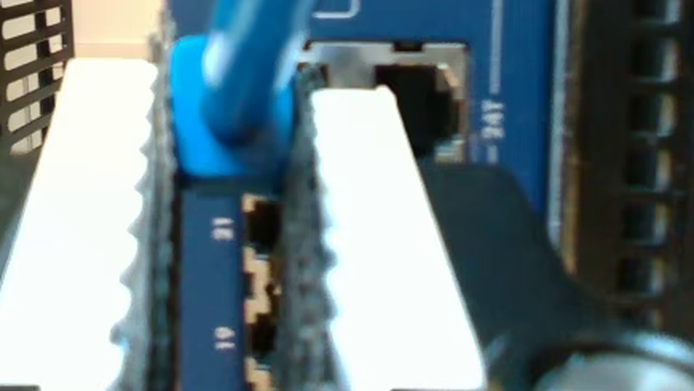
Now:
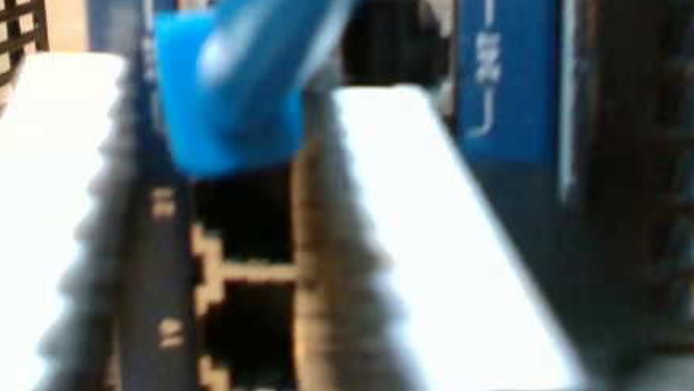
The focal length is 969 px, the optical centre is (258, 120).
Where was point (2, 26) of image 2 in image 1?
[33, 46]
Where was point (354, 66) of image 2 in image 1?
hidden
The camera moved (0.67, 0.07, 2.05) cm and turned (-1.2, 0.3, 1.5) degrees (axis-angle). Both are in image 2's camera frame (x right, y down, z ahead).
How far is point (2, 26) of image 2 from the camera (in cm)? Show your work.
Same point in image 1: (33, 46)
Lens distortion: small
With the camera's turn undone = (33, 46) rotated by (1.2, -0.3, -1.5) degrees = (25, 31)
Disparity in x = 25 − 2 = 23 px
Pixels from centre = 25 − 258 = -233 px
Depth = (focal length × move right − pixels from centre × move ahead) ÷ disparity = (969 × 0.67 − (-233) × 2.05) ÷ 23 = (649.23 − (-477.65)) ÷ 23 = 1126.88 ÷ 23 = 49.0 cm
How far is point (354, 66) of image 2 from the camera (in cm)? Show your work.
Same point in image 1: hidden, so can't triangulate
Estimated depth ≈ 10.0 cm
